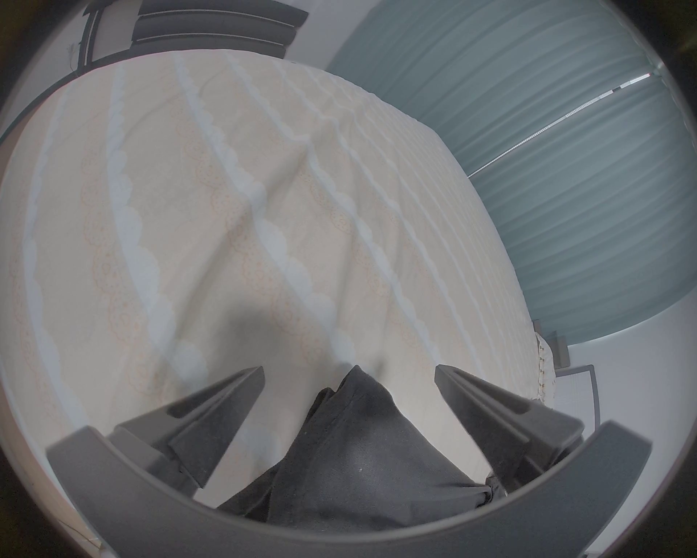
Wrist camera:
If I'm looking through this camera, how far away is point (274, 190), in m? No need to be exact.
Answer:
0.12 m or so.
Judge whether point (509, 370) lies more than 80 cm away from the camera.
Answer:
No.
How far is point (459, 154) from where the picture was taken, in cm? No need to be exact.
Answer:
107 cm, roughly.
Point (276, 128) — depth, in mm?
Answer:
The depth is 151 mm.
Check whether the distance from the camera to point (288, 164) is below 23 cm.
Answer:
Yes.
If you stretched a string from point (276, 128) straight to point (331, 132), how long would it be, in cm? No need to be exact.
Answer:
The distance is about 8 cm.
